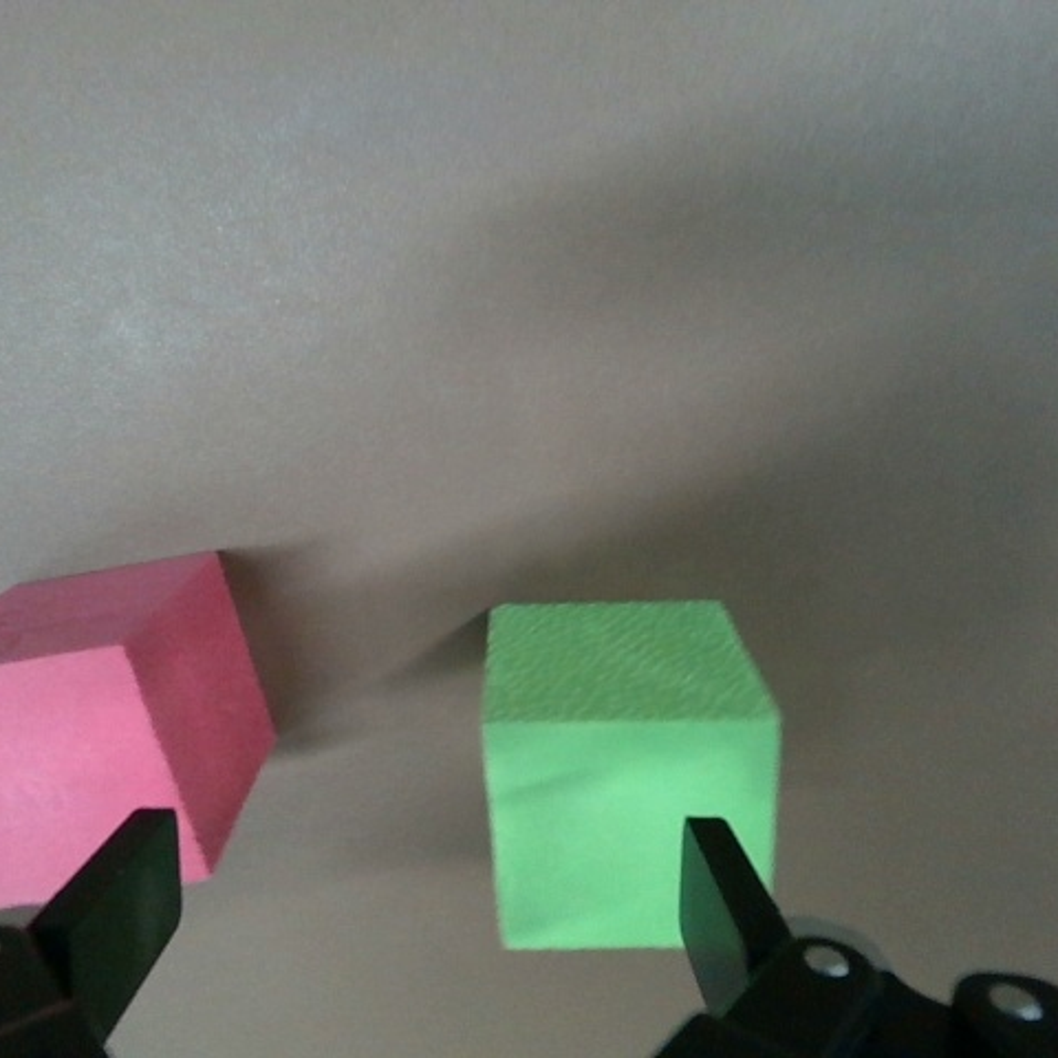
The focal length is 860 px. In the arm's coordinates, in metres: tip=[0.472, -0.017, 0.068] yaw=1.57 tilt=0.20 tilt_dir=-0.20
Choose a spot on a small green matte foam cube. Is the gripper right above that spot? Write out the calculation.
Small green matte foam cube: pixel (633, 721)
Where the gripper would land: (458, 687)
Offset right in the image ≈ 0.040 m
Offset up in the image ≈ 0.021 m (measured in the arm's xy plane; from this camera angle, the point appears below the landing spot)
Image right, in the arm's axes = (cos(yaw), sin(yaw)) = (cos(1.57), sin(1.57)) = (0.001, 1.000)
Image up, in the arm's axes = (-sin(yaw), cos(yaw)) = (-1.000, 0.001)
Move = offset right × image right + offset up × image up = 0.040 × (0.001, 1.000) + 0.021 × (-1.000, 0.001) = (-0.021, 0.040) m
New position = tip + move = (0.472, -0.017) + (-0.021, 0.040) = (0.451, 0.023) m
Distance to move = √((-0.021)² + 0.040²) = 0.045 m
Lined up (within 0.02 m)? 0.045 ≥ 0.02, so no
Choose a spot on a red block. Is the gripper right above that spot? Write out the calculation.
Red block: pixel (98, 695)
Where the gripper would land: (458, 687)
Offset right in the image ≈ -0.069 m
Offset up in the image ≈ 0.028 m
Image right, in the arm's axes = (cos(yaw), sin(yaw)) = (cos(1.57), sin(1.57)) = (0.001, 1.000)
Image up, in the arm's axes = (-sin(yaw), cos(yaw)) = (-1.000, 0.001)
Move = offset right × image right + offset up × image up = -0.069 × (0.001, 1.000) + 0.028 × (-1.000, 0.001) = (-0.028, -0.069) m
New position = tip + move = (0.472, -0.017) + (-0.028, -0.069) = (0.444, -0.086) m
Distance to move = √((-0.028)² + (-0.069)²) = 0.074 m
Lined up (within 0.02 m)? 0.074 ≥ 0.02, so no
